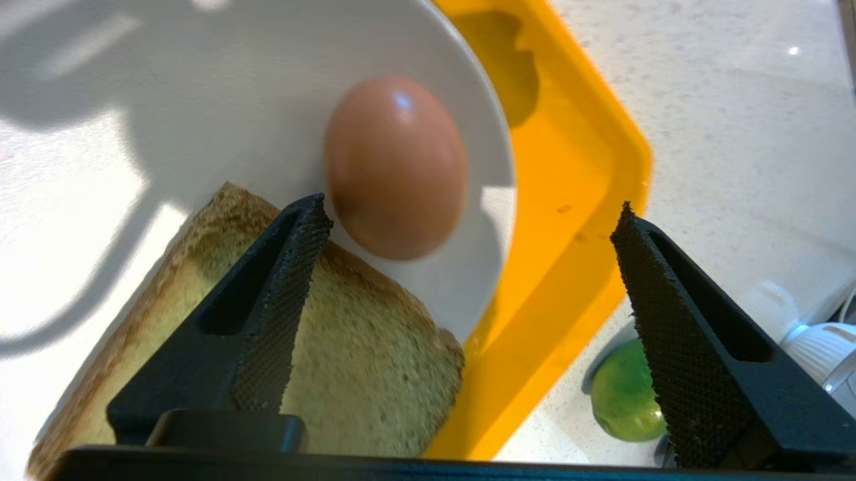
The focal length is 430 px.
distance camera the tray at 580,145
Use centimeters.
20.9 centimeters
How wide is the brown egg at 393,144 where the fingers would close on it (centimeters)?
4.8 centimeters
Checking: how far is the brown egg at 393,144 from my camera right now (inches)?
5.1 inches
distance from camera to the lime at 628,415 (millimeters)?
303 millimeters
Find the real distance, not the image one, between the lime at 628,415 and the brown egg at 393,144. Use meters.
0.278 meters
